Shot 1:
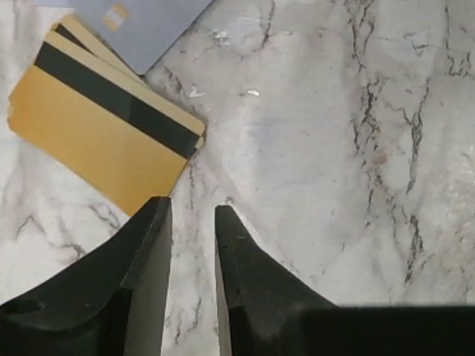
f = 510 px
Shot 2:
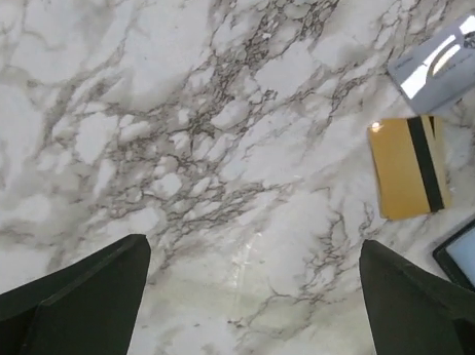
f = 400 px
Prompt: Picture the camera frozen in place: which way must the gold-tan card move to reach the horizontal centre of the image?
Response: Left

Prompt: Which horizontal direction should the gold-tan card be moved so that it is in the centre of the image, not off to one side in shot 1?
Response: Right

